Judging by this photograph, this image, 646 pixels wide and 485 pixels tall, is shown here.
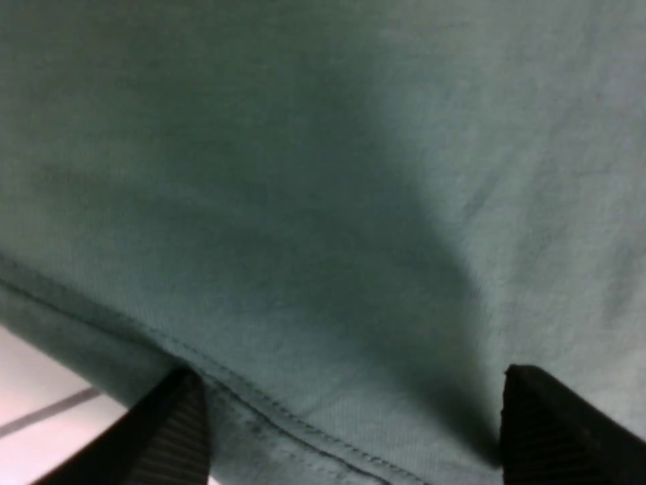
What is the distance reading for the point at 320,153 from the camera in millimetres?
109

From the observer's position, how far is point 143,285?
0.107m

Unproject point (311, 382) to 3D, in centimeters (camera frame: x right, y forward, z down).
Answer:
(-0.2, 12.0, 2.8)

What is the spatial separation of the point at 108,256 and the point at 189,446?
35 millimetres

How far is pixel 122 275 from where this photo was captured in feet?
0.348

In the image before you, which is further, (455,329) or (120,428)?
(455,329)

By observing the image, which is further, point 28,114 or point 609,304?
point 609,304

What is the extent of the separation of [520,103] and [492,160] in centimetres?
1.2

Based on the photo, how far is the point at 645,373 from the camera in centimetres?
14.4

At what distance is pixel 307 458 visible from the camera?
0.121m

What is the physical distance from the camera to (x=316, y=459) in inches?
4.77

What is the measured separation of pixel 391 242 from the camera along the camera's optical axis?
0.118 m

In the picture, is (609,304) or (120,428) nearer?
(120,428)

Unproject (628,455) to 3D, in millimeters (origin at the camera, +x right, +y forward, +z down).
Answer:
(41, 81, 28)

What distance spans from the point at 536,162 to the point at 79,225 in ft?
0.288

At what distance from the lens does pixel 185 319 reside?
111 millimetres

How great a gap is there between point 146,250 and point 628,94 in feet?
0.330

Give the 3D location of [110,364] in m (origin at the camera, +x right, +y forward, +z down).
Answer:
(-0.038, 0.111, 0.022)

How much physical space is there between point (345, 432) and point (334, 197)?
0.048 meters

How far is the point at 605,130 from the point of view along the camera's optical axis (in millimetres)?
127

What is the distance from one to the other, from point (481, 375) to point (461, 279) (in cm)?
2.3
